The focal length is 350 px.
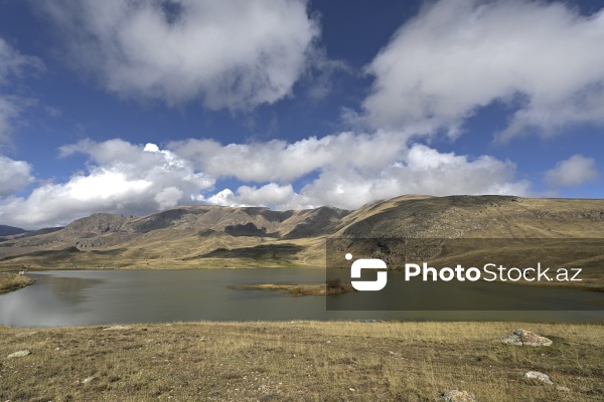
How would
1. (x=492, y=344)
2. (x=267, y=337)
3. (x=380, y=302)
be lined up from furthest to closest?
(x=380, y=302), (x=267, y=337), (x=492, y=344)

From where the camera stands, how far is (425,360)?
21875 mm

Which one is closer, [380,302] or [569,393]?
[569,393]

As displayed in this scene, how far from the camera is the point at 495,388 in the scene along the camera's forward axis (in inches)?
607

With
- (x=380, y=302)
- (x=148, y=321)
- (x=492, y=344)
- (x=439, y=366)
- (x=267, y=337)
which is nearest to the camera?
(x=439, y=366)

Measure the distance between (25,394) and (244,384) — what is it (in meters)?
9.24

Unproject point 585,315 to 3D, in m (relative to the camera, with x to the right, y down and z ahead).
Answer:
(48.03, 19.36, 59.97)

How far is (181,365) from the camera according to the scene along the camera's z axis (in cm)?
2017

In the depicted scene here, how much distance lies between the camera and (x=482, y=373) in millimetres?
18578

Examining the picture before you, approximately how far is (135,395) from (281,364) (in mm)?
8208

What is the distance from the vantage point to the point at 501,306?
7375 cm

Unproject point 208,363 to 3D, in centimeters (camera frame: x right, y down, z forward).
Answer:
(-543, 948, 2064)

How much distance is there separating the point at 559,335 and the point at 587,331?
23.9 ft

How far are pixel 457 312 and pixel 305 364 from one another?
5405cm

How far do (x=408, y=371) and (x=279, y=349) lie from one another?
978cm

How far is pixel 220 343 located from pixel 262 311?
140 ft

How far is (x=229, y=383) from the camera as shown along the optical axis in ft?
54.9

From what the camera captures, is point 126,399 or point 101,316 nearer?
point 126,399

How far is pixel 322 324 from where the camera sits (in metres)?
44.9

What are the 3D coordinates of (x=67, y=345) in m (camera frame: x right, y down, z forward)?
(-16.89, 10.42, 25.53)

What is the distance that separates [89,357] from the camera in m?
22.0

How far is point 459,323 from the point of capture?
46.3 metres

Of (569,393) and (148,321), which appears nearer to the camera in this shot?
(569,393)
